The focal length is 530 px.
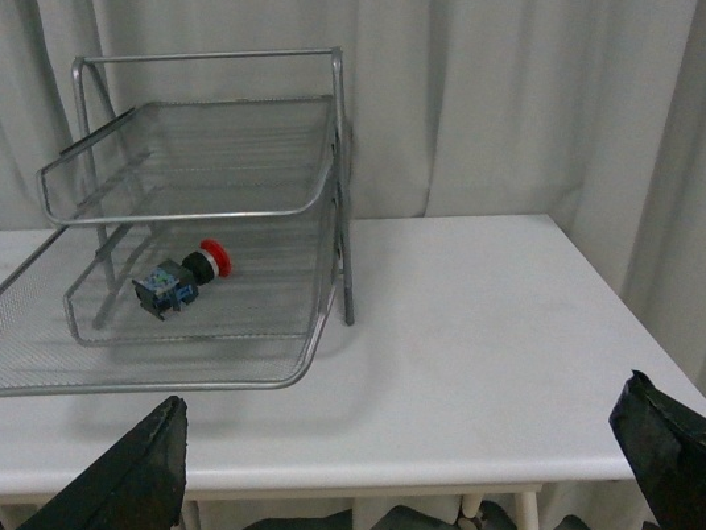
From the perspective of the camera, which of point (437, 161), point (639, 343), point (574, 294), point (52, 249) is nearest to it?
point (52, 249)

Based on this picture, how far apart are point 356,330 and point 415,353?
0.070 metres

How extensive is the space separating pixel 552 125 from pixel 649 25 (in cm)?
15.2

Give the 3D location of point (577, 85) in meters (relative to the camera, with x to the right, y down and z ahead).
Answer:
(0.288, -0.231, 0.686)

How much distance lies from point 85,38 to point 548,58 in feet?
1.854

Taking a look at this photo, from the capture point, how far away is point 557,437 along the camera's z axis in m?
0.429

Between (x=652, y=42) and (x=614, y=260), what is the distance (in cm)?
27.6

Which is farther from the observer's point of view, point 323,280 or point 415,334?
point 415,334

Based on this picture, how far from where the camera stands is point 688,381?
0.483 m

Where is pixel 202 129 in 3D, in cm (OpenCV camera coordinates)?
(-19.0, -17.1, 66.3)

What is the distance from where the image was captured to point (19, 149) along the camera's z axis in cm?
69.4

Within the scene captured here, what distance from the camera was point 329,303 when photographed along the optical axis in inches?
18.28

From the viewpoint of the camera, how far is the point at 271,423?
0.442 m

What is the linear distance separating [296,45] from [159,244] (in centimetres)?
31.6

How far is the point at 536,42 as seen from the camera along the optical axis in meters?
0.652

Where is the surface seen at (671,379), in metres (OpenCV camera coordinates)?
(0.294, 0.106, 0.487)

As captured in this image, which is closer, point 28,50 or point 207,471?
point 207,471

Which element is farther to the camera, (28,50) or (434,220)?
(434,220)

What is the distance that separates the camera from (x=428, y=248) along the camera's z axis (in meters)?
0.713

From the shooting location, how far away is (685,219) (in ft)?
2.440

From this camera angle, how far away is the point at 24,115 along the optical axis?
0.666 meters

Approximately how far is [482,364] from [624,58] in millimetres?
418

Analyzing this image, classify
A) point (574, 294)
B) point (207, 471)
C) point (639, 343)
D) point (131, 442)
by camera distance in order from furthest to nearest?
1. point (574, 294)
2. point (639, 343)
3. point (207, 471)
4. point (131, 442)
